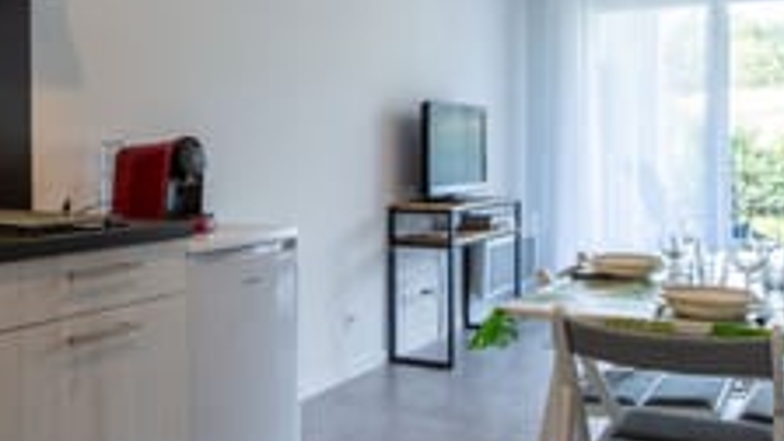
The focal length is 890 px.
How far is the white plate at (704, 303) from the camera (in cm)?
198.3
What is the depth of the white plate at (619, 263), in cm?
247.3
